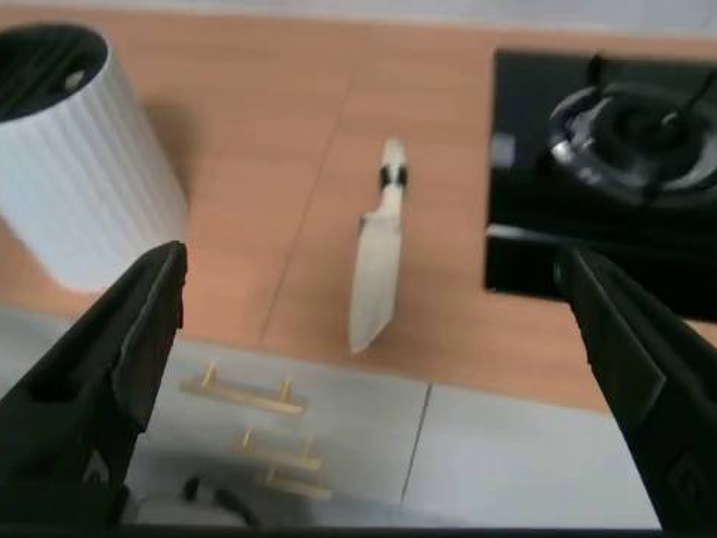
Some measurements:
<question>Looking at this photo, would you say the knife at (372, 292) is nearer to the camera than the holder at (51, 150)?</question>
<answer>nope</answer>
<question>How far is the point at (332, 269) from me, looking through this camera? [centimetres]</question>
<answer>around 48.3 cm</answer>
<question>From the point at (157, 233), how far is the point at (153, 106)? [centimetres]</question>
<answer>around 24.6 cm</answer>
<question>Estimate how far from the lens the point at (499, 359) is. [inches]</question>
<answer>around 17.1 in</answer>
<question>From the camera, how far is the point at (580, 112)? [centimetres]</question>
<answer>around 60.1 cm</answer>
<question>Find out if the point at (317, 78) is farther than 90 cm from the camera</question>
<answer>nope</answer>
